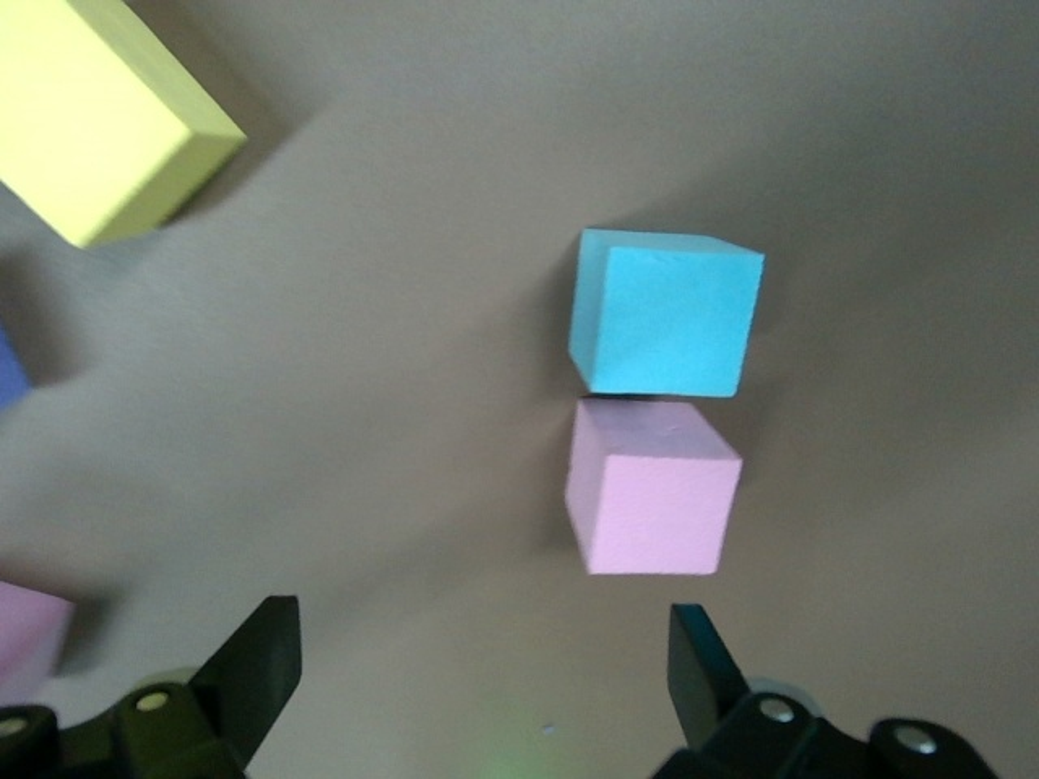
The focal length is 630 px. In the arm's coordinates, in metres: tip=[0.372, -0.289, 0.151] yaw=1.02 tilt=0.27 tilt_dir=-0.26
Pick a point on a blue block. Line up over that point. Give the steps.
Blue block: pixel (666, 301)
Spot straight below the gripper: (476, 412)
Gap right in the picture ≈ 0.075 m
Gap up in the picture ≈ 0.065 m
Picture right, in the arm's axes = (cos(yaw), sin(yaw)) = (cos(1.02), sin(1.02)) = (0.523, 0.852)
Picture up, in the arm's axes = (-sin(yaw), cos(yaw)) = (-0.852, 0.523)
Move = gap right · picture right + gap up · picture up = 0.075 · (0.523, 0.852) + 0.065 · (-0.852, 0.523) = (-0.016, 0.098) m
New position = tip + move = (0.372, -0.289) + (-0.016, 0.098) = (0.356, -0.191) m
Length of the move = √((-0.016)² + 0.098²) = 0.099 m
Lined up already (within 0.02 m)? 0.099 ≥ 0.02, so no
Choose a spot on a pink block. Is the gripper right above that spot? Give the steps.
Pink block: pixel (651, 487)
Spot straight below the gripper: (476, 412)
Gap right in the picture ≈ 0.074 m
Gap up in the picture ≈ -0.015 m
Picture right, in the arm's axes = (cos(yaw), sin(yaw)) = (cos(1.02), sin(1.02)) = (0.523, 0.852)
Picture up, in the arm's axes = (-sin(yaw), cos(yaw)) = (-0.852, 0.523)
Move = gap right · picture right + gap up · picture up = 0.074 · (0.523, 0.852) + (-0.015) · (-0.852, 0.523) = (0.051, 0.055) m
New position = tip + move = (0.372, -0.289) + (0.051, 0.055) = (0.423, -0.234) m
Length of the move = √(0.051² + 0.055²) = 0.075 m
Lined up (within 0.02 m)? 0.075 ≥ 0.02, so no
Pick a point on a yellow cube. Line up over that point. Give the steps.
Yellow cube: pixel (114, 133)
Spot straight below the gripper: (476, 412)
Gap right in the picture ≈ -0.113 m
Gap up in the picture ≈ 0.128 m
Picture right, in the arm's axes = (cos(yaw), sin(yaw)) = (cos(1.02), sin(1.02)) = (0.523, 0.852)
Picture up, in the arm's axes = (-sin(yaw), cos(yaw)) = (-0.852, 0.523)
Move = gap right · picture right + gap up · picture up = -0.113 · (0.523, 0.852) + 0.128 · (-0.852, 0.523) = (-0.168, -0.029) m
New position = tip + move = (0.372, -0.289) + (-0.168, -0.029) = (0.204, -0.318) m
Length of the move = √((-0.168)² + (-0.029)²) = 0.170 m
Lined up already (within 0.02 m)? 0.170 ≥ 0.02, so no
